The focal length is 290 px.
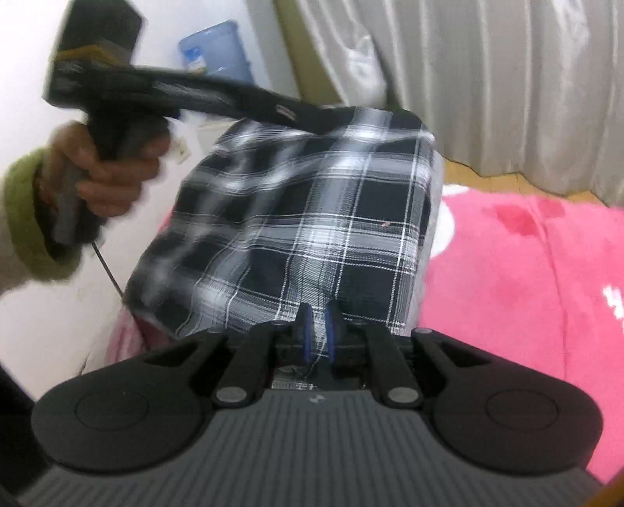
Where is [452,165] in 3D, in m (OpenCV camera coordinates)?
(0.553, -0.406, 1.070)

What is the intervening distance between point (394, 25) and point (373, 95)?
284mm

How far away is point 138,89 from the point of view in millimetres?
123

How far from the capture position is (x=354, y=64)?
75.8cm

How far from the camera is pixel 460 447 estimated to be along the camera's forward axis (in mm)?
42

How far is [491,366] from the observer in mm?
67

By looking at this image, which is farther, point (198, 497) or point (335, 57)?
point (335, 57)

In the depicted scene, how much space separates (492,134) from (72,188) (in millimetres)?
1142

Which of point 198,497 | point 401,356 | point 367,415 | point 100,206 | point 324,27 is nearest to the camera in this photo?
point 198,497

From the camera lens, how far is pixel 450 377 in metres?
0.065

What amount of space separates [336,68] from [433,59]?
35.2 centimetres

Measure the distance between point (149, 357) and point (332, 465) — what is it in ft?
0.198

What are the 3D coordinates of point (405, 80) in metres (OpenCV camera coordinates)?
(0.305, -0.638, 0.843)

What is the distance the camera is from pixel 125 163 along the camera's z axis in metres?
0.157

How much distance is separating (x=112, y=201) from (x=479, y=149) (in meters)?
1.146

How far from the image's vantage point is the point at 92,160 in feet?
0.461

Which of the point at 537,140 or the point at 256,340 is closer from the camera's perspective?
the point at 256,340

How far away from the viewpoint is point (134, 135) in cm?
15.0

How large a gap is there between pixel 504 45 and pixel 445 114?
0.368 metres

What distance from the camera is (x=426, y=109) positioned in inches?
36.45

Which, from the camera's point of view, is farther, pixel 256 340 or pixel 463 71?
pixel 463 71

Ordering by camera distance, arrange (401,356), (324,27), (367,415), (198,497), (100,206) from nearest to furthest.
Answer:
1. (198,497)
2. (367,415)
3. (401,356)
4. (100,206)
5. (324,27)

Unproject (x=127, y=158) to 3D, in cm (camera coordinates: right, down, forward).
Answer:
(-12.9, -7.0, 15.7)
